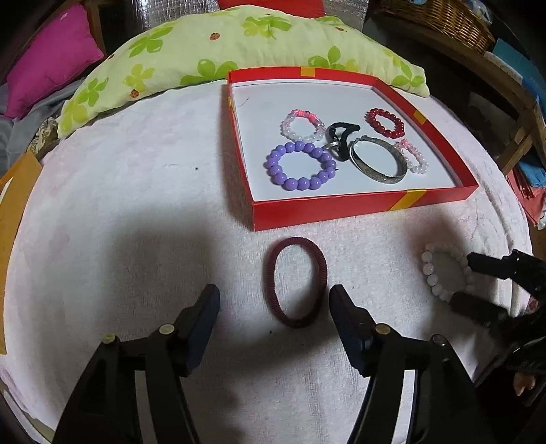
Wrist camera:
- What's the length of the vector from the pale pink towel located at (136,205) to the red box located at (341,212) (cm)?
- 16.7 centimetres
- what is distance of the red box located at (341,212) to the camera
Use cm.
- 14.1 centimetres
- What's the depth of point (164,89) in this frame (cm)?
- 27.2 centimetres
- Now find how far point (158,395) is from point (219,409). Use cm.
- 7.9 centimetres
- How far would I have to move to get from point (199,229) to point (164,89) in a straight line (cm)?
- 32.0 centimetres
